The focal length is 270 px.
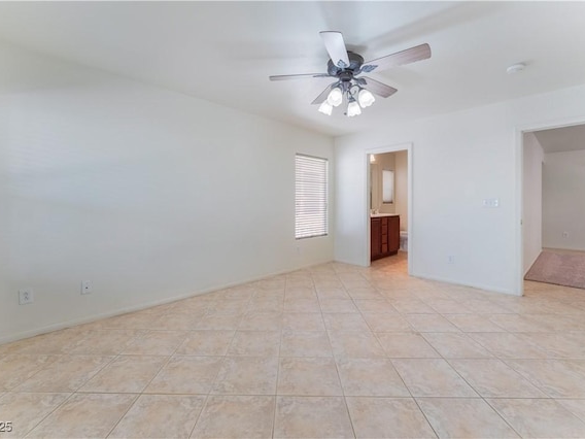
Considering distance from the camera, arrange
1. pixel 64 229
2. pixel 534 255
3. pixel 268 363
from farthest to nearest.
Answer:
1. pixel 534 255
2. pixel 64 229
3. pixel 268 363

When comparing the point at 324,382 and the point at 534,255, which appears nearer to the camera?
the point at 324,382

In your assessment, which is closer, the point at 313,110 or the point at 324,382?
the point at 324,382

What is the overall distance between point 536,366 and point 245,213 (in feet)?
10.9

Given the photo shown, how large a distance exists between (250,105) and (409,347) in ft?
10.8

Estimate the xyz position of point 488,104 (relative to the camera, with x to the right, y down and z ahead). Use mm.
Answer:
(2606, -1534, 3659)

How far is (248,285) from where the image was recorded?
12.5 ft

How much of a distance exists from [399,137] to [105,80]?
4.10 metres

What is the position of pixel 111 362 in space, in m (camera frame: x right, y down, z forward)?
(-1.36, 1.07, 1.95)

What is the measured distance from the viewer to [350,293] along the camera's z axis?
3.55 meters

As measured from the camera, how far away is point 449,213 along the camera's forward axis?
13.3ft

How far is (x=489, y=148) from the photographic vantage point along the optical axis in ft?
12.1

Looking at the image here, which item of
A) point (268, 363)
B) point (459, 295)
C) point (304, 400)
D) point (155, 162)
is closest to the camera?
point (304, 400)

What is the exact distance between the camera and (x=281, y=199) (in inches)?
174

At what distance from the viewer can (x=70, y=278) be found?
2452mm

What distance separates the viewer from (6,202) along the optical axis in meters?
2.14

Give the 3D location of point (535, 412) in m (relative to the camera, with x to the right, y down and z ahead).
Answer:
(1.36, 1.09, 1.56)

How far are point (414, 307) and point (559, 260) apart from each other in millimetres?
4753

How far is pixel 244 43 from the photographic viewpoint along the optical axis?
217cm

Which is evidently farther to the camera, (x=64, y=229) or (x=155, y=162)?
(x=155, y=162)

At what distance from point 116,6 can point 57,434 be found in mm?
2573

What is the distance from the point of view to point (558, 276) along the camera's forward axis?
14.5 feet

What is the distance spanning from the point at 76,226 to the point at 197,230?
1.23 m
